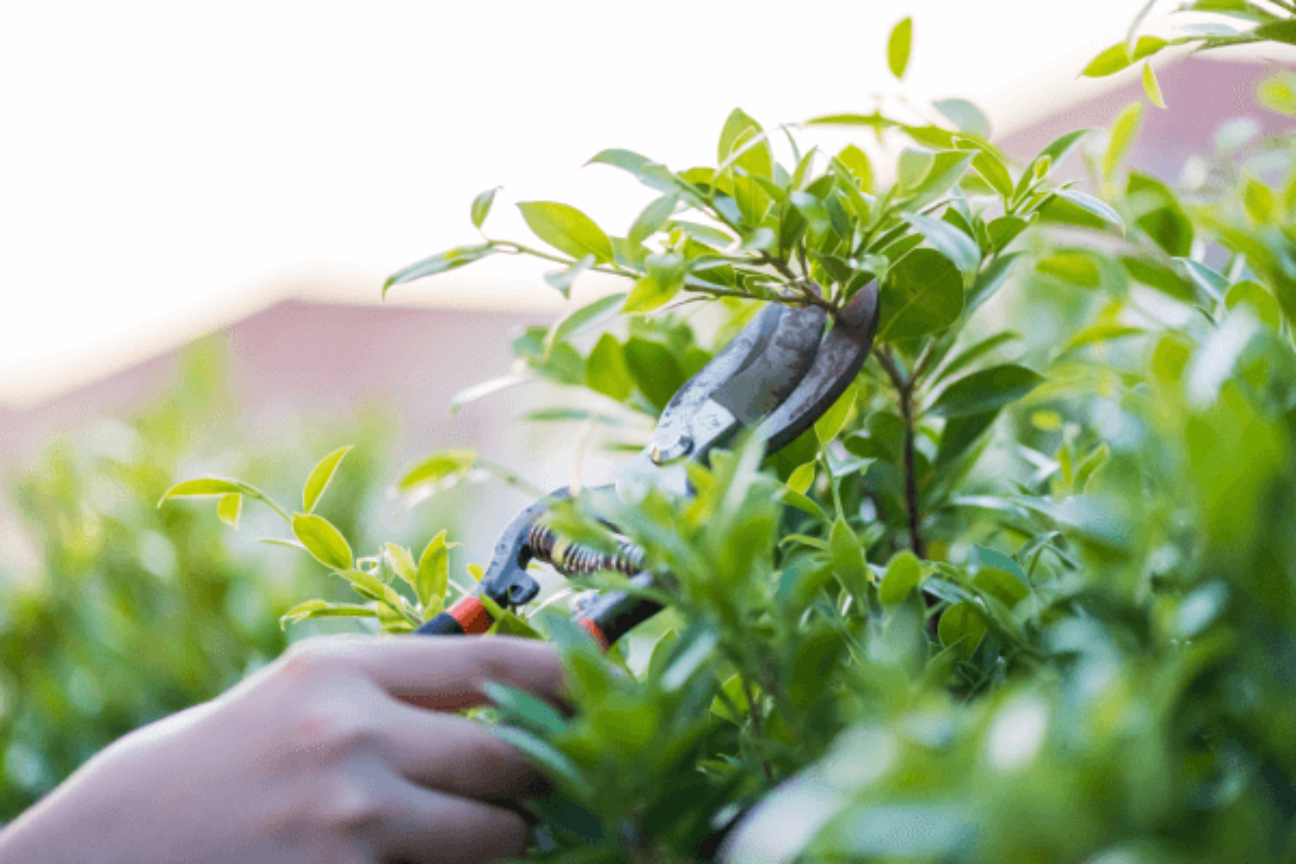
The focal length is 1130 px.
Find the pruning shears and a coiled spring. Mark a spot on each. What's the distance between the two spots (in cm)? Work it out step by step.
Pruning shears: at (685, 430), depth ≈ 29.4 cm
Coiled spring: at (582, 554), depth ≈ 28.1 cm
Difference in the image plane ≈ 4.0 cm
Depth difference = 29.4 - 28.1 = 1.3 cm
Straight-line distance = √(difference in the image plane² + depth difference²) = √(4.0² + 1.3²) = 4.2 cm
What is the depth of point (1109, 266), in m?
0.330
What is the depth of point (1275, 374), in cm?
18.8
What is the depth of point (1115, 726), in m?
0.151
